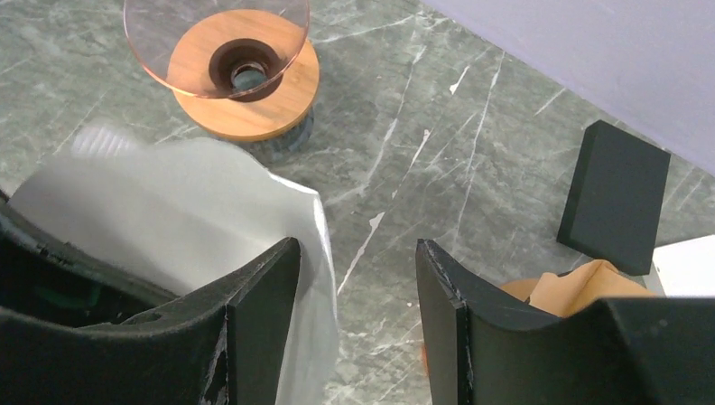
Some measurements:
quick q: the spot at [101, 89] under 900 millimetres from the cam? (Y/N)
Y

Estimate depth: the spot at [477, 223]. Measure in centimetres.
It's 43.1 centimetres away.

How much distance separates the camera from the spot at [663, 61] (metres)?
Roughly 0.406 metres.

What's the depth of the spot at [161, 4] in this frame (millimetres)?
Roughly 265 millimetres from the viewpoint.

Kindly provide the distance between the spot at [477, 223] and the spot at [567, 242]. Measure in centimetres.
Close to 10.3 centimetres.

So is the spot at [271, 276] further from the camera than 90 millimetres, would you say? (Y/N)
Y

